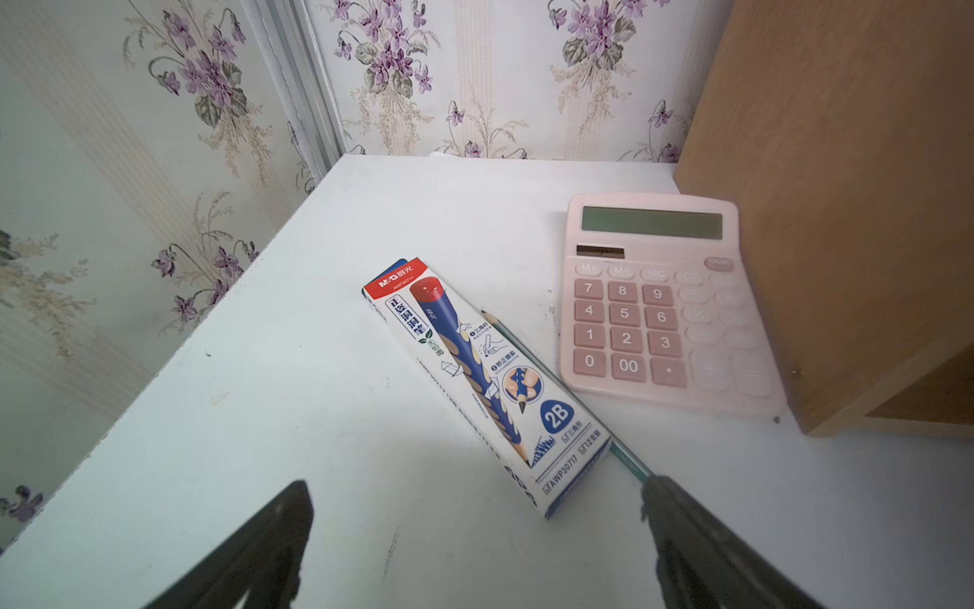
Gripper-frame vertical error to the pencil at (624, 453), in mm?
Move the gripper 58 mm down.
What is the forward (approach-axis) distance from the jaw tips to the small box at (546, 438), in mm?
63 mm along the approach axis.
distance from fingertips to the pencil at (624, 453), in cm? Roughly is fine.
11 cm, roughly.
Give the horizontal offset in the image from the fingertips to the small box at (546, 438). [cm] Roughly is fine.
Maybe 3 cm to the right.
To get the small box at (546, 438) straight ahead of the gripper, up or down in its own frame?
Move the gripper down.
